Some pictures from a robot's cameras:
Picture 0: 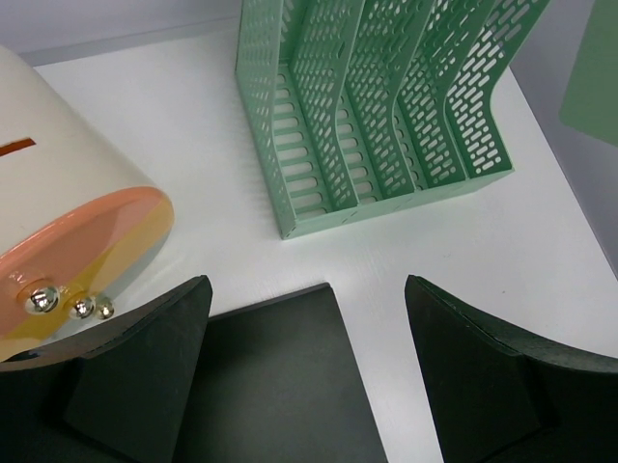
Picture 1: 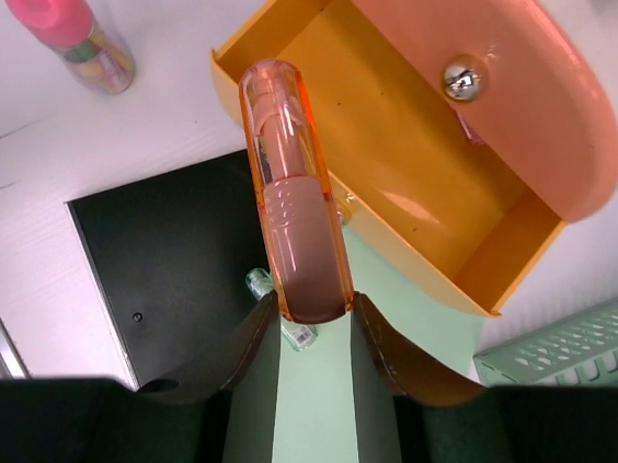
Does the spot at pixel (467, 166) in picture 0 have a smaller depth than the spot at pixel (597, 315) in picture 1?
nope
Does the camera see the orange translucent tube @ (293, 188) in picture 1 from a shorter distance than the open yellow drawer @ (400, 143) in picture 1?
yep
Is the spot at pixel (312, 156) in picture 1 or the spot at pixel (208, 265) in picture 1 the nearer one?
the spot at pixel (312, 156) in picture 1
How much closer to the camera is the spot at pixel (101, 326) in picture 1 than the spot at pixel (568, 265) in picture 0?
23.3 cm
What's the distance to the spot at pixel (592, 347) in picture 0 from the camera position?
about 59.1 cm
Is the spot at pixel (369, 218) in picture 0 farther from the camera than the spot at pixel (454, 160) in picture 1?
yep
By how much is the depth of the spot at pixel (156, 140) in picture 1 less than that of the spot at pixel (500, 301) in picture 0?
17.6 cm
